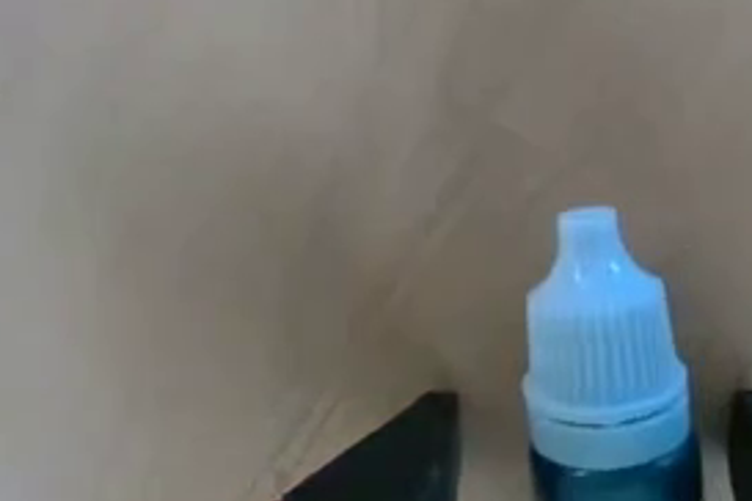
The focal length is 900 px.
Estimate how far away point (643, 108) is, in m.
0.11
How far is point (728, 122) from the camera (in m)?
0.11
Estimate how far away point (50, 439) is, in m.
0.11
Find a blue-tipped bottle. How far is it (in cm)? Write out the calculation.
Position in the image: (604, 386)
Endpoints: (532, 439), (690, 421)
Size in pixels = sqrt((690 - 532)^2 + (439 - 421)^2) = 159 px
True size ≈ 1.9 cm
Distance from the camera = focal length * true size / size in pixels = 900 * 1.9 / 159 = 10.8 cm
